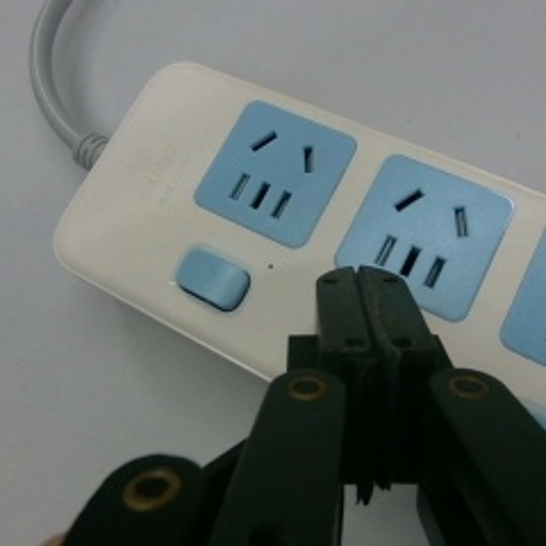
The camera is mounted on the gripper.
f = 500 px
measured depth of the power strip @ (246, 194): 0.13 meters
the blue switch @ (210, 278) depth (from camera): 0.12 meters
